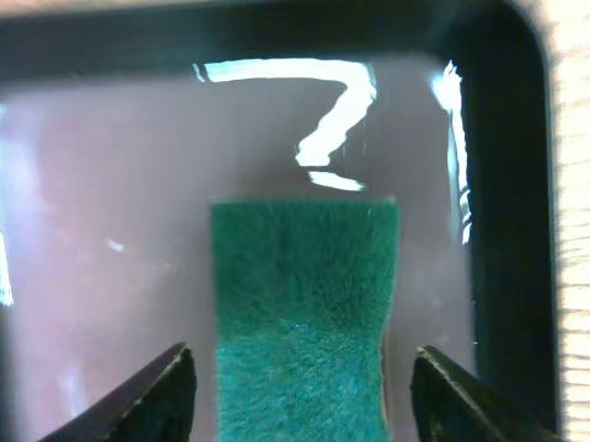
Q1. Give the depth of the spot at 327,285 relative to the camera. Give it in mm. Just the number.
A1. 116

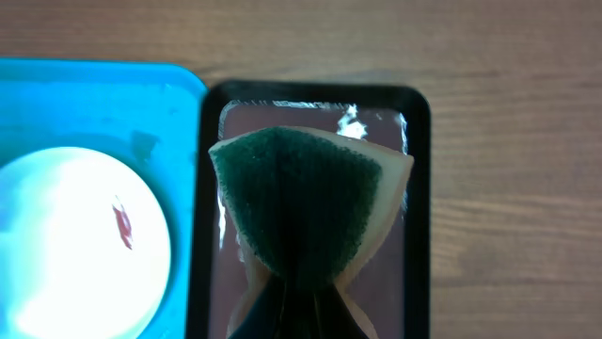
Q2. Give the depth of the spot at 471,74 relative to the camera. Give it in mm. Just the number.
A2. 286

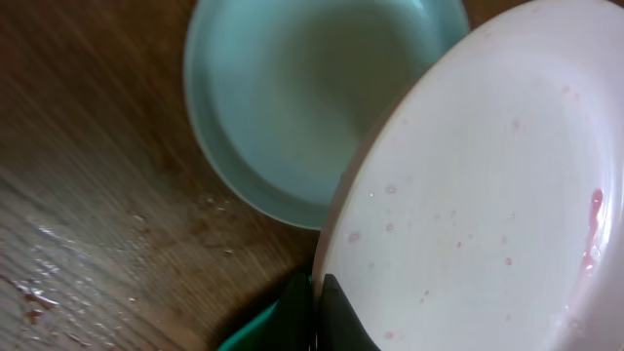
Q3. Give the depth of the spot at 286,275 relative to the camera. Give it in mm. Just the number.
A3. 234

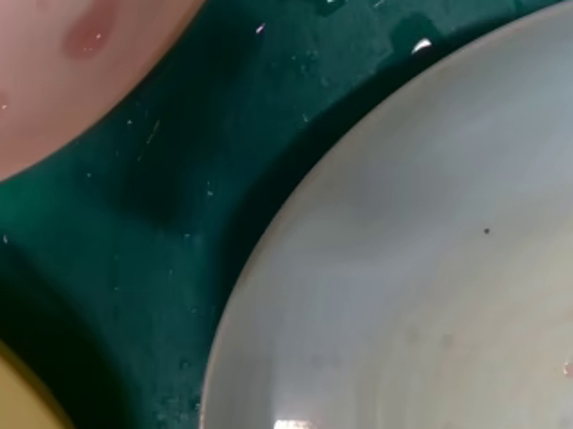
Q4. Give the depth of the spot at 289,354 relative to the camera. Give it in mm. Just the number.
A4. 130

